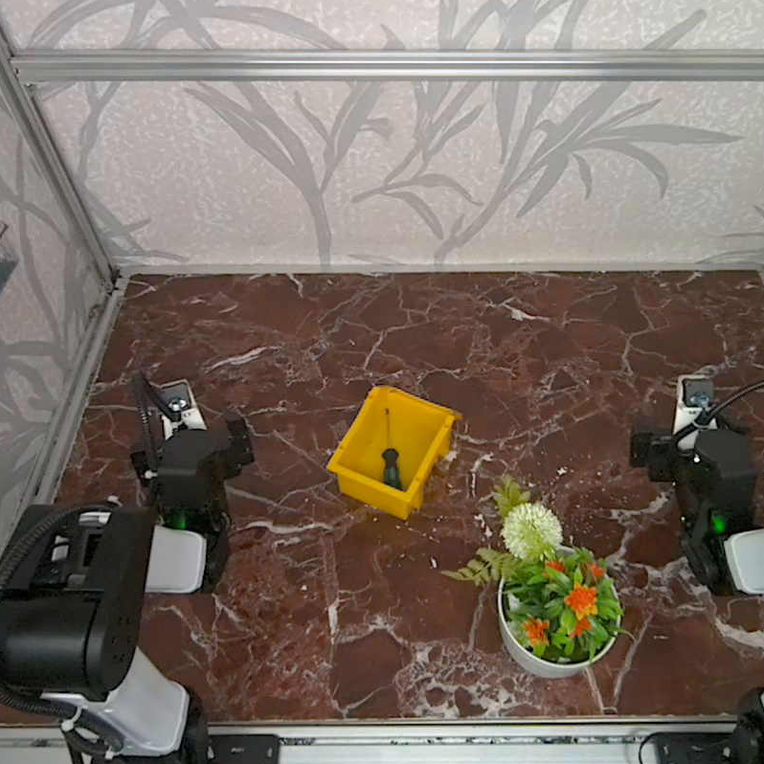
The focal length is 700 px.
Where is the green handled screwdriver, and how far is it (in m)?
(393, 473), 0.960 m
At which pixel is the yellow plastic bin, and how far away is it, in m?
(381, 466), 0.982 m
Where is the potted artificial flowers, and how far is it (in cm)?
(563, 605), 68.2 cm
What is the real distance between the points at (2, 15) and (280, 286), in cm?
54.5
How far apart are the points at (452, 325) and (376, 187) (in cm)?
25.8
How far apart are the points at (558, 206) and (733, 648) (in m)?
0.699
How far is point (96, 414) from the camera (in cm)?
104.9
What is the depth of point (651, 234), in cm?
123.7
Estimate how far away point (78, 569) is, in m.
0.531
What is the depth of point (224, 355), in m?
1.122
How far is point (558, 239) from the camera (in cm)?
124.3
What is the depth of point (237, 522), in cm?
94.2
